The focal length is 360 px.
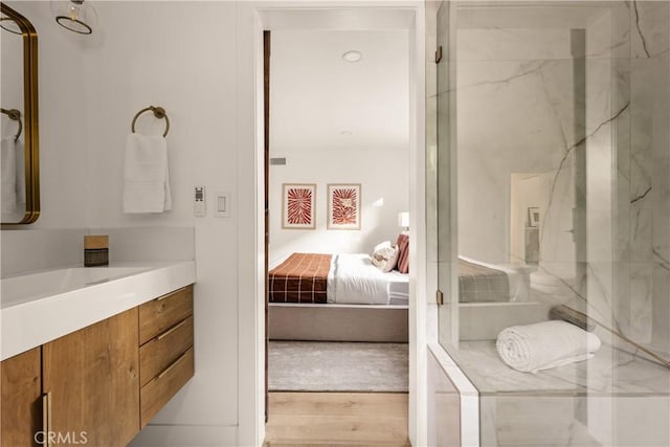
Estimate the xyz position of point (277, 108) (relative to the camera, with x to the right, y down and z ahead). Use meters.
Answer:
(-0.62, -1.25, 3.88)

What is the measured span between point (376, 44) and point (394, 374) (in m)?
2.31

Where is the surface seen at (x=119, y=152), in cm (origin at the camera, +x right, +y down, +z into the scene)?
(-105, -35, 176)

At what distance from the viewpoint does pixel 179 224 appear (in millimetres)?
1751

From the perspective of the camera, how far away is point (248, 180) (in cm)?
172

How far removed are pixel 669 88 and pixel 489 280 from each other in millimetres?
776

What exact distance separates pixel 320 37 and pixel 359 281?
6.54 feet

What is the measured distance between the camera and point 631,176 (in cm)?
86

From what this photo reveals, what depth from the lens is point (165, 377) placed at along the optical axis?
142 centimetres

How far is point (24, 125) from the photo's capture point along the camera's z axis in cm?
144

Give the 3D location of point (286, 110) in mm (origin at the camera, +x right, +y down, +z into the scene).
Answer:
(-539, -1251, 3967)

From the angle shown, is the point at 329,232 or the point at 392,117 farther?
the point at 329,232

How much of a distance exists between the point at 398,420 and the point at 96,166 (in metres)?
2.05

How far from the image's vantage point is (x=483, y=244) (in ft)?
4.48

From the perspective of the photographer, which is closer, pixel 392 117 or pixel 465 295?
pixel 465 295

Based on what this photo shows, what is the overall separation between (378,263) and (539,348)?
2967 millimetres

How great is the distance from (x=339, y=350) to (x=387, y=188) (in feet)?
12.1

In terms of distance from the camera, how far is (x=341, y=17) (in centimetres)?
173

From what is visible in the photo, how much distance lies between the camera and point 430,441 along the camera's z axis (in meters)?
1.61

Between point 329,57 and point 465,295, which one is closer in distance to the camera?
point 465,295

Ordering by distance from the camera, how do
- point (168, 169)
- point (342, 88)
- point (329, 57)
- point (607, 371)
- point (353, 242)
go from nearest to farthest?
point (607, 371)
point (168, 169)
point (329, 57)
point (342, 88)
point (353, 242)

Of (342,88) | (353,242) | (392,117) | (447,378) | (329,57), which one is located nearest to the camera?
(447,378)

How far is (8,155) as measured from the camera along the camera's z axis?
1382 millimetres
